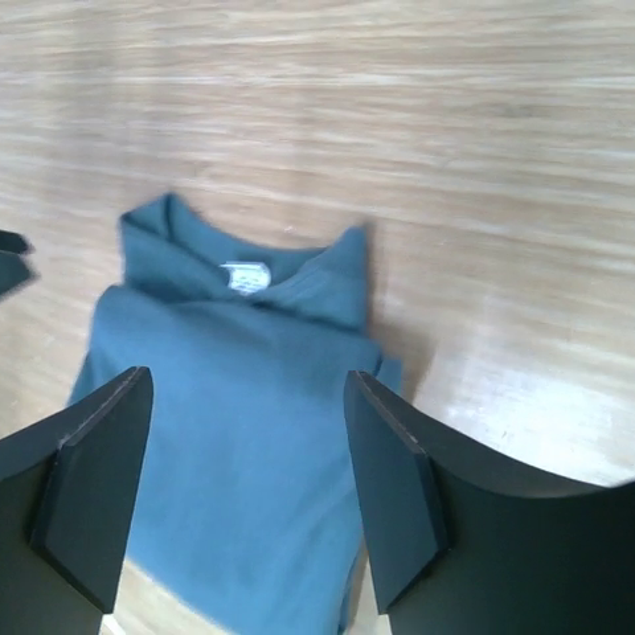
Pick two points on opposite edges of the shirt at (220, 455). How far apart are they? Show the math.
Physical size ~ 22.5 cm
Opposite edges: (187, 605), (267, 247)
Size in pixels = sqrt((267 - 187)**2 + (605 - 247)**2) = 367 px
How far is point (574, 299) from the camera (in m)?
0.217
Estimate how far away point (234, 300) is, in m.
0.305
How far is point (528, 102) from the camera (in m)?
0.217
